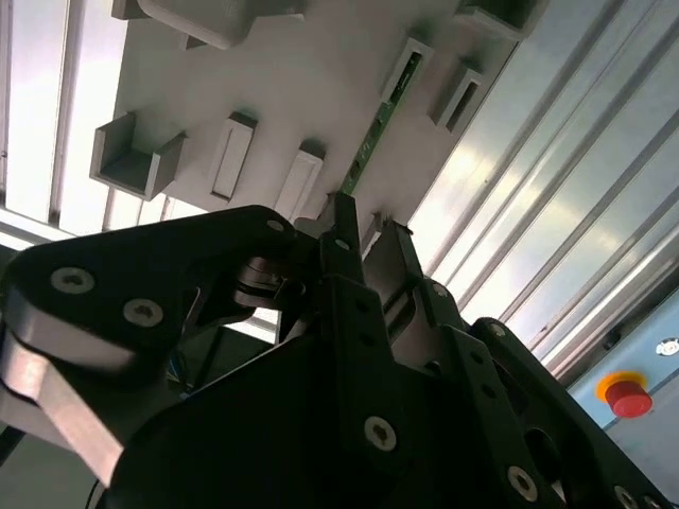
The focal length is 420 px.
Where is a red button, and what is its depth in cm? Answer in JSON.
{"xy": [630, 402], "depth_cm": 31.6}
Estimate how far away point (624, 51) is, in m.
0.241
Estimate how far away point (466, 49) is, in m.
0.239
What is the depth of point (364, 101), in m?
0.256
